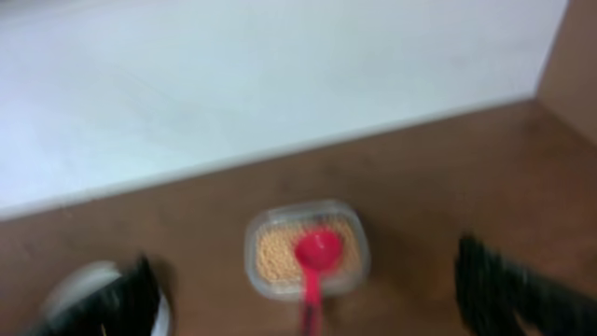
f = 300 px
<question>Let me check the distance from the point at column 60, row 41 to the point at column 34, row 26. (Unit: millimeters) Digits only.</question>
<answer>31</answer>
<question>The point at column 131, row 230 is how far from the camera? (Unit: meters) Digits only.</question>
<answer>0.569</answer>
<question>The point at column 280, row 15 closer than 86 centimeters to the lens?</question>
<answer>Yes</answer>
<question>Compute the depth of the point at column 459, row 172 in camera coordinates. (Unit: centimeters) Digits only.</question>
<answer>53.8</answer>
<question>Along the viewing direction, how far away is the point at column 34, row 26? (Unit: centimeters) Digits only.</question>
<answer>42.6</answer>
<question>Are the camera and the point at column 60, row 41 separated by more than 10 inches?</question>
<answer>Yes</answer>
